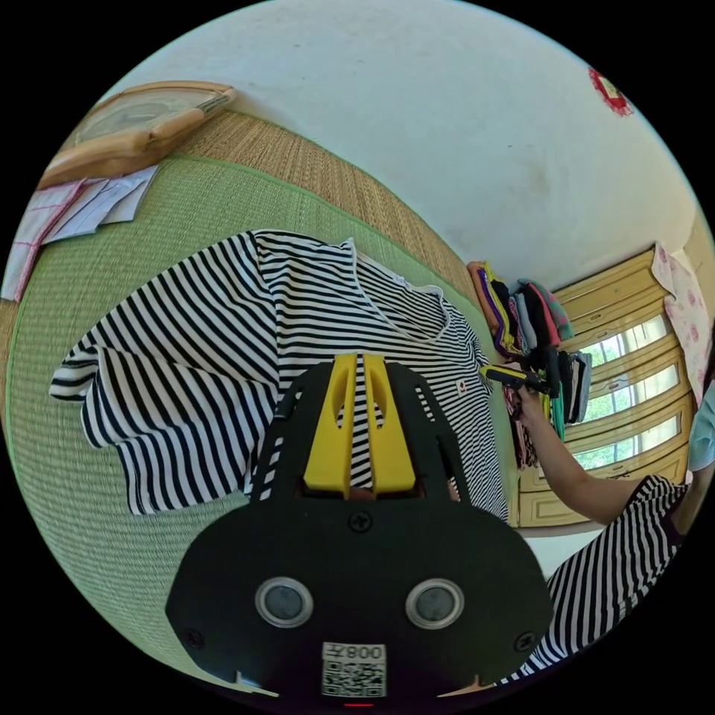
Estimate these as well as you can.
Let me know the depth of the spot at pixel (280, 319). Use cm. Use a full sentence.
The distance from the camera to the spot at pixel (280, 319) is 18.2 centimetres.
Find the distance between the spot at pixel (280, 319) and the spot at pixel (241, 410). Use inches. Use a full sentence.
A straight line from the spot at pixel (280, 319) to the spot at pixel (241, 410) would be 3.5 inches long.
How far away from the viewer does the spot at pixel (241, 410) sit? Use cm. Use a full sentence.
The spot at pixel (241, 410) sits 13.7 centimetres from the camera.
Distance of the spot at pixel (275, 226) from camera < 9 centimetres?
No.
